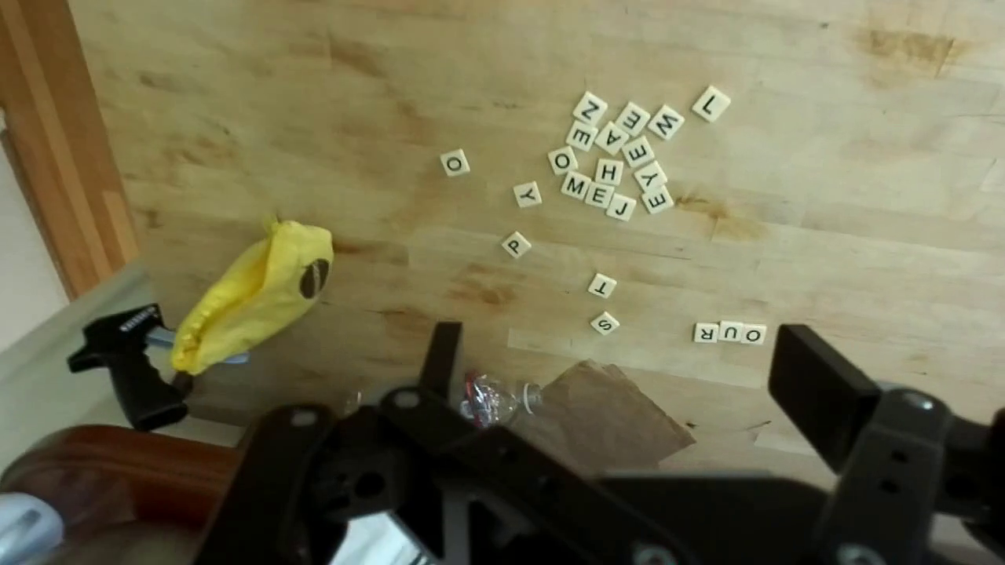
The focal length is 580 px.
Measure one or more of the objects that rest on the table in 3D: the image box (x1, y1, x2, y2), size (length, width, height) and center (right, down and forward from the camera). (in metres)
- yellow plastic bag: [171, 221, 334, 375]; [0.183, 0.069, 0.071]; [-0.213, 0.012, 0.511] m

